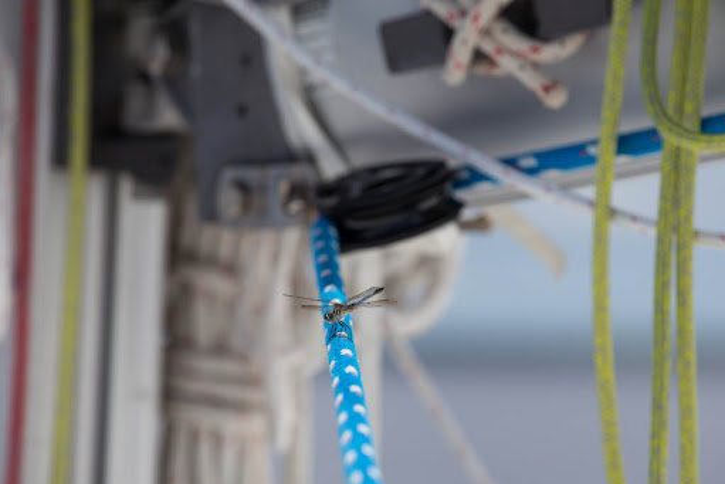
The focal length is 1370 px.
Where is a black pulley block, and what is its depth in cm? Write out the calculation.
Pixel: (388, 202)
Opposite edges: (322, 213), (450, 190)
Apparent size = √((450 - 322)² + (213 - 190)²) = 130 px
Real size ≈ 7.6 cm
Distance from the camera = focal length · real size / apparent size = 1370 · 7.6 / 130 = 80.1 cm
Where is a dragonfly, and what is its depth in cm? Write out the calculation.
Pixel: (346, 305)
Opposite edges: (285, 295), (396, 301)
Apparent size = √((396 - 285)² + (301 - 295)²) = 111 px
Real size ≈ 4.7 cm
Distance from the camera = focal length · real size / apparent size = 1370 · 4.7 / 111 = 58.0 cm
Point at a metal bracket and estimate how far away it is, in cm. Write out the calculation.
Pixel: (264, 195)
Opposite edges: (216, 200), (314, 188)
Apparent size = √((314 - 216)² + (200 - 188)²) = 99 px
Real size ≈ 6.4 cm
Distance from the camera = focal length · real size / apparent size = 1370 · 6.4 / 99 = 88.6 cm
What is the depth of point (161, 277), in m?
1.02
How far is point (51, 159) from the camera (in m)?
1.00
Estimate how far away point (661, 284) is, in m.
0.69
